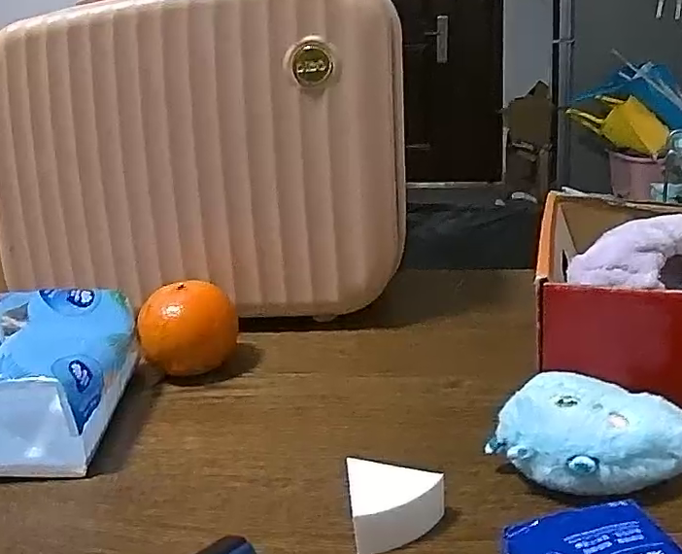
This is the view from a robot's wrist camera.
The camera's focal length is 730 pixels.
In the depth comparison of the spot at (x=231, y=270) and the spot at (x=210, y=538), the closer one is the spot at (x=210, y=538).
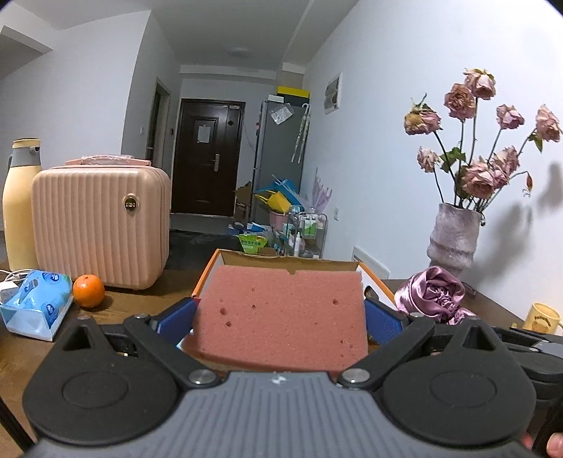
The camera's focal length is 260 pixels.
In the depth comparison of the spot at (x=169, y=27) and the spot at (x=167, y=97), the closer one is the spot at (x=169, y=27).
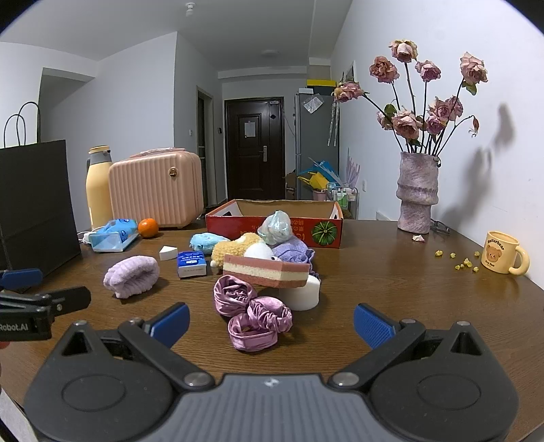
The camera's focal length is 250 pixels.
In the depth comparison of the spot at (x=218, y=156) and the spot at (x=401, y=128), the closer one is the spot at (x=401, y=128).
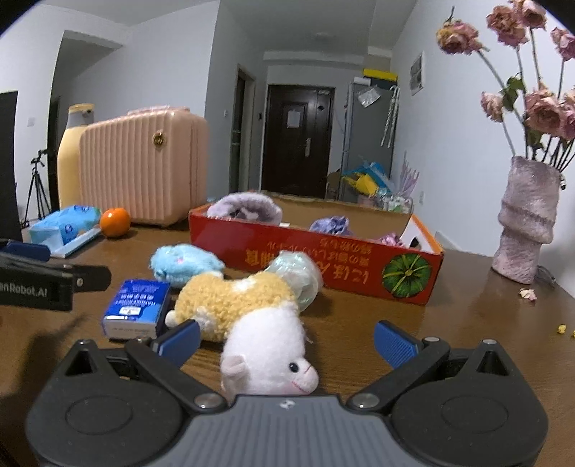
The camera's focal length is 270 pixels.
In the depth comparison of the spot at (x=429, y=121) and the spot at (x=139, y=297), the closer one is the spot at (x=139, y=297).
